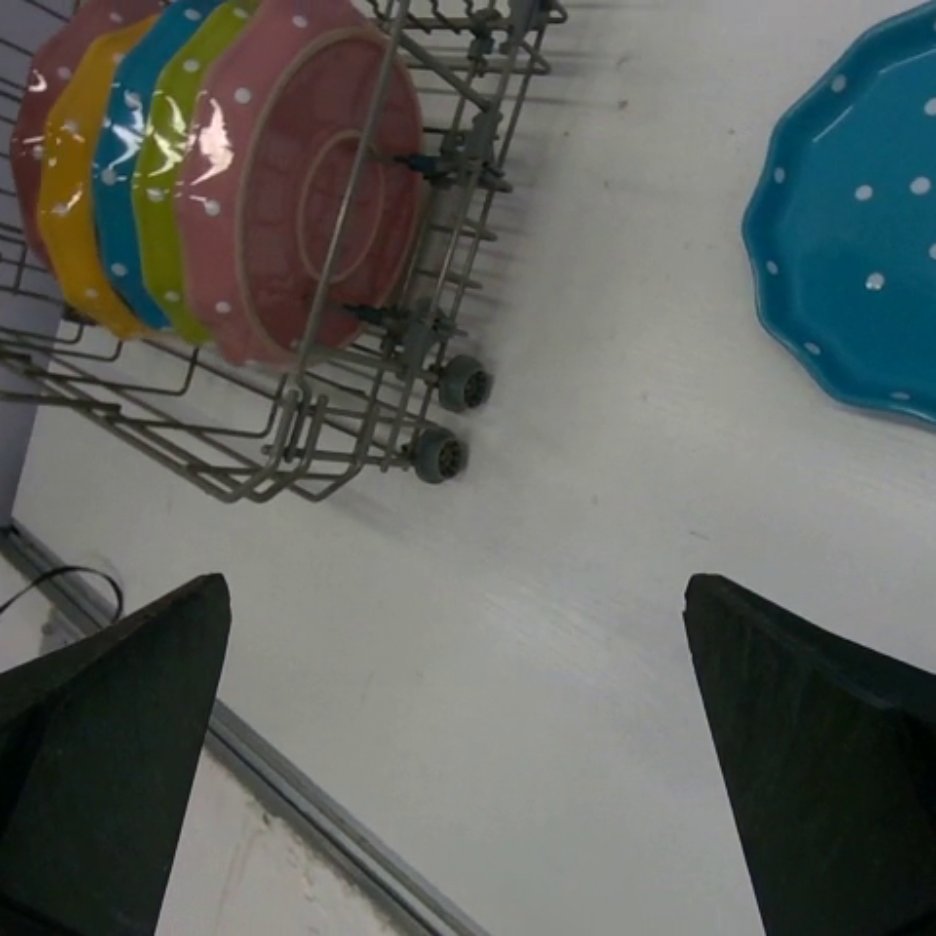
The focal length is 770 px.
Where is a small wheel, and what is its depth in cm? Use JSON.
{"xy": [465, 385], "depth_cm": 45.8}
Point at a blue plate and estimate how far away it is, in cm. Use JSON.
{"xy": [911, 223], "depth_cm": 34.7}
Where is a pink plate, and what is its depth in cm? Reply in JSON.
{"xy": [287, 96], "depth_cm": 33.8}
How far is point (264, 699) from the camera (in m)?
0.576
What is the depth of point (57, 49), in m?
0.410
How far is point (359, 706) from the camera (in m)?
0.522
